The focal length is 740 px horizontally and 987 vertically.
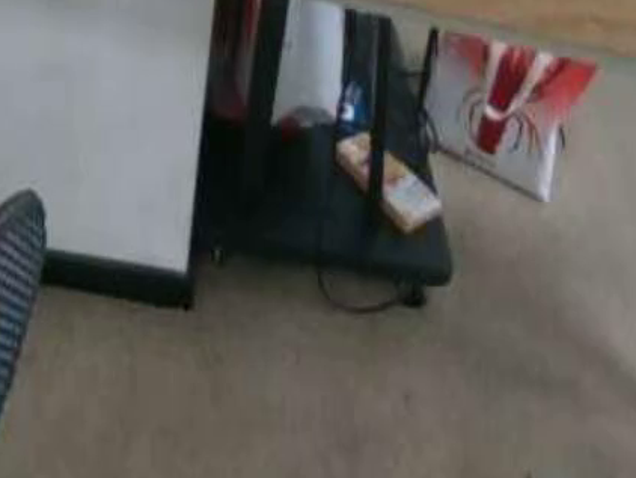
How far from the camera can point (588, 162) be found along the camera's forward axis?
164.4 centimetres

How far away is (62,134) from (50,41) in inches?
4.11

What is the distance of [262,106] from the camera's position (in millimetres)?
1078

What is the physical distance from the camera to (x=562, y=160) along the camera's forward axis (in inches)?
63.97

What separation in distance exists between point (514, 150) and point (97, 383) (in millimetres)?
882

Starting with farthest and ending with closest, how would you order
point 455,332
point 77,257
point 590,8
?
point 455,332 > point 77,257 > point 590,8

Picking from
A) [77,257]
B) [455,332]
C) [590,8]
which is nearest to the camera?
[590,8]

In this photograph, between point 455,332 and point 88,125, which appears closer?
point 88,125

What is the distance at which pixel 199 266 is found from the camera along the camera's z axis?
3.784ft

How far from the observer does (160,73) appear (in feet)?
2.99

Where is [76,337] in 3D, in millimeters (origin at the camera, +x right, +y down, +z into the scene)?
(-333, 101, 1013)

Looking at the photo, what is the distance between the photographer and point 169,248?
3.434 ft

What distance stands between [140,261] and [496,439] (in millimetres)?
543

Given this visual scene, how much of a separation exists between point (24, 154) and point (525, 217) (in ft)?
3.07

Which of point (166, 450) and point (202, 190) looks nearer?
point (166, 450)

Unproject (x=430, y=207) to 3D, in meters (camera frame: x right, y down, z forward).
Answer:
(0.187, -0.040, 1.233)

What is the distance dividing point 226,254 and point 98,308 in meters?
0.22

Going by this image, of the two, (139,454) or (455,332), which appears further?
(455,332)

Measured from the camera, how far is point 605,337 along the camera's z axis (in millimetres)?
1285

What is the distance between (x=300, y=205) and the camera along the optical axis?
1189 mm

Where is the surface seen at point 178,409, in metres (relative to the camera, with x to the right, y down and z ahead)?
(-0.184, 0.167, 0.982)

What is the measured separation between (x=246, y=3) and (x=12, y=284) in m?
1.10

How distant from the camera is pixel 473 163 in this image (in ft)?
4.97
